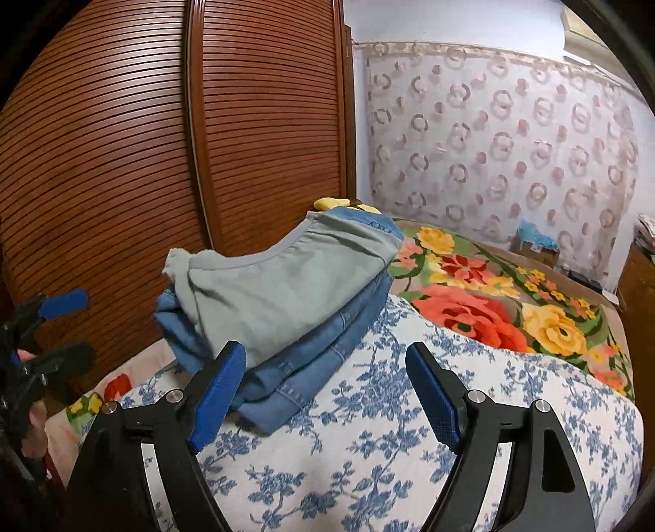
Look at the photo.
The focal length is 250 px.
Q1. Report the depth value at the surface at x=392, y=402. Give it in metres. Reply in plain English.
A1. From the lens, the surface at x=392, y=402 is about 0.248 m away.

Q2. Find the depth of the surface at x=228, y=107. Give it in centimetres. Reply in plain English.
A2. The camera sees the surface at x=228, y=107 at a depth of 61.2 cm.

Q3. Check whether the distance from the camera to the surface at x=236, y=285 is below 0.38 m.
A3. yes

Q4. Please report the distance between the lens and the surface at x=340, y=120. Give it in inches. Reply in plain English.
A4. Measured from the camera, the surface at x=340, y=120 is 40.1 in away.

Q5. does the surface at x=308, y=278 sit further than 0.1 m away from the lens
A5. yes

